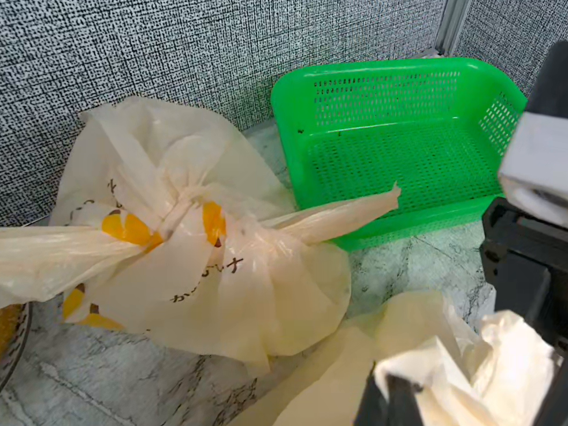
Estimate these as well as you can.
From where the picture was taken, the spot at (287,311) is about 29 centimetres away.
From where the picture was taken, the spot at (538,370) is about 11 centimetres away.
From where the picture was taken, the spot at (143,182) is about 26 centimetres away.
